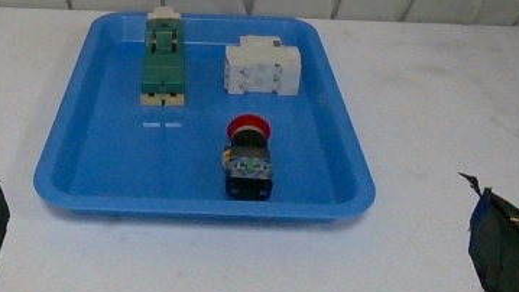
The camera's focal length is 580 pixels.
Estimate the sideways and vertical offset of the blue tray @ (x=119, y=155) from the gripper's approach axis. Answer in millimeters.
left 61 mm and down 255 mm
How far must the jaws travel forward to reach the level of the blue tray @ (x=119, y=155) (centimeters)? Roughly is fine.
33 cm
